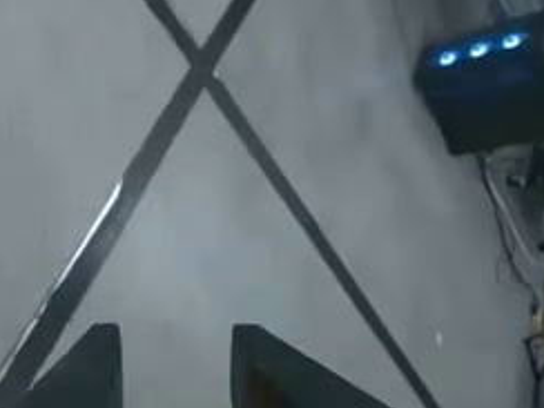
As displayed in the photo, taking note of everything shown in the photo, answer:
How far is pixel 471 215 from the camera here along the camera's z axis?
3.446 meters

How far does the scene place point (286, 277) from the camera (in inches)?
85.77

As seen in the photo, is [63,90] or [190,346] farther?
[190,346]

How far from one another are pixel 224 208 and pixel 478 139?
1.630 m

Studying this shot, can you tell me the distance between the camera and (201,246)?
1869 mm

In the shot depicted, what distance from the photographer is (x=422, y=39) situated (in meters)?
3.209

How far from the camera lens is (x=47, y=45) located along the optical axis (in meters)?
1.520

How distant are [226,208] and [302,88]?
59.5 centimetres

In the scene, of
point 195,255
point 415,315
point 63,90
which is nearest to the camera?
point 63,90

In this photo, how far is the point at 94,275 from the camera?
1542 mm

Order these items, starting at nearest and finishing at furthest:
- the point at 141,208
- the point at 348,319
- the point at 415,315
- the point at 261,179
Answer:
the point at 141,208 → the point at 261,179 → the point at 348,319 → the point at 415,315

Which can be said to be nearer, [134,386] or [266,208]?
[134,386]

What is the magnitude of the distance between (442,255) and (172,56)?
1.660m

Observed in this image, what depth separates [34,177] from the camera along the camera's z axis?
4.744 ft

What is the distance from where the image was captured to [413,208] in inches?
116.73

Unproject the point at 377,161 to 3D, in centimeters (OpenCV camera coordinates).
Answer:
(36.1, -15.1, 276.8)

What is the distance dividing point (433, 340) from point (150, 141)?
1642mm

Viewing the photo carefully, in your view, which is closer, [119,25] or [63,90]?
[63,90]

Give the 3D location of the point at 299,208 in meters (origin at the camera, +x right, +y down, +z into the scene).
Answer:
(0.073, 0.014, 2.289)

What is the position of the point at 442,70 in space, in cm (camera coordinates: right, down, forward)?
(64.4, -52.5, 308.5)

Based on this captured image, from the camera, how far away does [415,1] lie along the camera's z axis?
3189 mm

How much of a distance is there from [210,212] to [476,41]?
158.2 centimetres

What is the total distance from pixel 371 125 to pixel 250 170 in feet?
2.612
